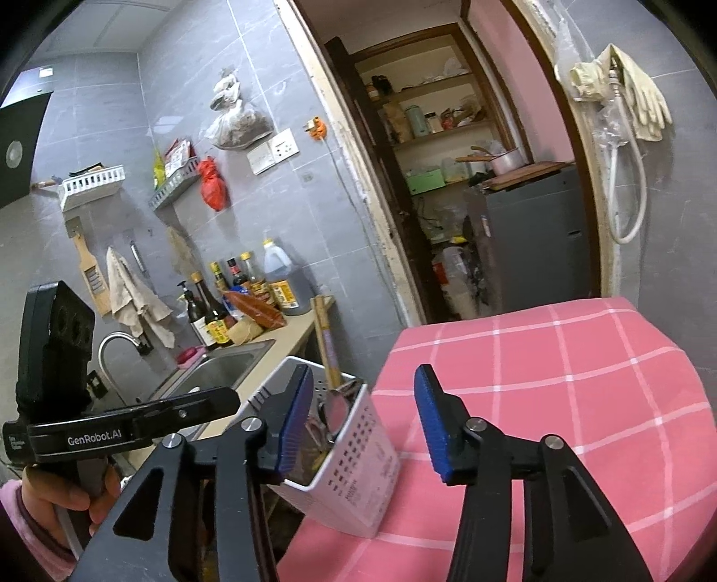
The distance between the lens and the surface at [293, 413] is 8.6 centimetres.
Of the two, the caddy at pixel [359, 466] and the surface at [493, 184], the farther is the surface at [493, 184].
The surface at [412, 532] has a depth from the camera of 19.3 centimetres.
